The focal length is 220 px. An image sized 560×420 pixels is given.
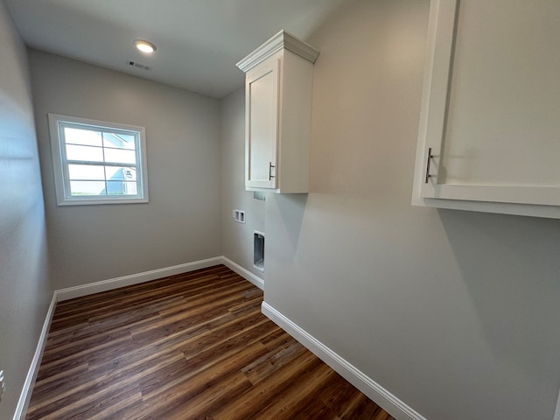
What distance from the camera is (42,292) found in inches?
79.0

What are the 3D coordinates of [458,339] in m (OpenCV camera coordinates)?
(0.88, 0.64, 1.10)

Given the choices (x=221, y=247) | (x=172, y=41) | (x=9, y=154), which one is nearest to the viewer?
(x=9, y=154)

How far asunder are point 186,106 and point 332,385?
141 inches

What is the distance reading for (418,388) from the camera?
126 cm

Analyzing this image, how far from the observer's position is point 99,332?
6.74 ft

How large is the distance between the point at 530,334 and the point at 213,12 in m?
2.66

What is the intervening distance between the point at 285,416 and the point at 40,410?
4.87 feet

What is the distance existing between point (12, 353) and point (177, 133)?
2664 mm

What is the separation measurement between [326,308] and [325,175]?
1.03 metres

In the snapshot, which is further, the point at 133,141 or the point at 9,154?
the point at 133,141

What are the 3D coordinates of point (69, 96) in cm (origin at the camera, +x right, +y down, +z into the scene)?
(-228, -123, 241)

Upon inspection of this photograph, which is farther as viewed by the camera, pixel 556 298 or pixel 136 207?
pixel 136 207

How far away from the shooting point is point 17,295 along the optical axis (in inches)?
54.2

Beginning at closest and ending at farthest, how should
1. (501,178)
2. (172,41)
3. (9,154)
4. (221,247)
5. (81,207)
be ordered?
(501,178) < (9,154) < (172,41) < (81,207) < (221,247)

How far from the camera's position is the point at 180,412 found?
1356 mm

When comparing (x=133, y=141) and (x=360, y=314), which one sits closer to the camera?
(x=360, y=314)

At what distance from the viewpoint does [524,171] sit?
0.72 meters

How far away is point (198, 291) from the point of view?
9.28 feet

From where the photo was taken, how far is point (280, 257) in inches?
84.5

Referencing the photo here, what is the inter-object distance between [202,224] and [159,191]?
789 mm

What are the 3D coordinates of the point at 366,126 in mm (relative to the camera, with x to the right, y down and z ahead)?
(542, -526, 1397)

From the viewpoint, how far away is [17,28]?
74.0 inches
